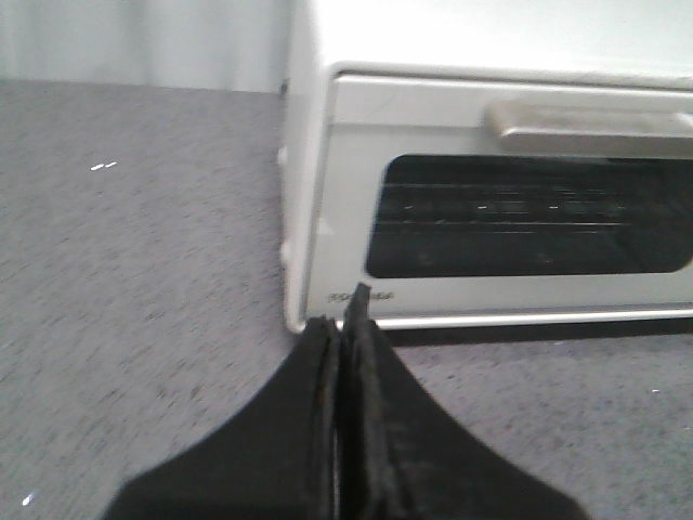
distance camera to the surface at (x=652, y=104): 26.8 centimeters.
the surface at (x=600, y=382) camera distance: 36.6 centimeters.
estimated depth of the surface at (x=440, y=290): 34.2 centimeters.
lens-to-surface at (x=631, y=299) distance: 37.4 centimeters.
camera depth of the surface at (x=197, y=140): 56.3 centimeters.
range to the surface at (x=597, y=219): 35.4 centimeters.
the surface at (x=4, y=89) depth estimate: 59.8 centimeters.
